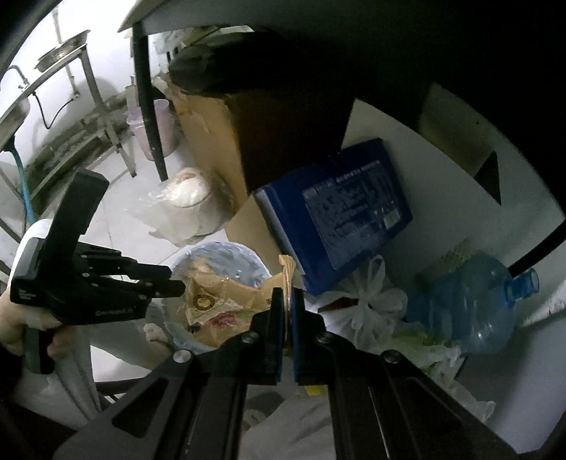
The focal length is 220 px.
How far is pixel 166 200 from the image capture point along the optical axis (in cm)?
56.8

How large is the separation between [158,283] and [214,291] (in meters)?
0.070

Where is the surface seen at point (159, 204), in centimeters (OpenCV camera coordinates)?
(-36.4, -7.8, 56.6)

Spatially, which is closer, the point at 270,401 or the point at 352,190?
the point at 352,190

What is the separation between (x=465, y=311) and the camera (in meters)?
0.316

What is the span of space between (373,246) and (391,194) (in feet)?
0.360

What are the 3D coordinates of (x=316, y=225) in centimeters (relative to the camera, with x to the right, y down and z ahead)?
(4.8, -0.6, 31.2)

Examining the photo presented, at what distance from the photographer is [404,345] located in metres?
0.310

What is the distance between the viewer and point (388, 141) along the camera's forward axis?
1.199ft

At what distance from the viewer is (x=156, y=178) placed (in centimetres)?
89.6

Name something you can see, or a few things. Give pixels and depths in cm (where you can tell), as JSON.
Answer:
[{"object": "brown paper bag", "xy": [214, 300], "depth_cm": 15.6}, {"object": "blue water jug", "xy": [474, 300]}, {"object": "tied white plastic bag", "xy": [370, 305], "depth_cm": 37.7}, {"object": "bin", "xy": [211, 249], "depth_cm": 43.4}, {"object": "blue box", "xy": [339, 211], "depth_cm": 32.6}]

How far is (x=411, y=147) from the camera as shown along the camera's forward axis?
0.333 metres

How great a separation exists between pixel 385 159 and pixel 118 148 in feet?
3.451

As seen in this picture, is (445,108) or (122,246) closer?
(445,108)

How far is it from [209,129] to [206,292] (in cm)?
46.3

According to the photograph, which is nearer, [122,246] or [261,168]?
[261,168]

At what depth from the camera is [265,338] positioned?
0.266 ft

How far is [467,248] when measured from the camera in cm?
35.1
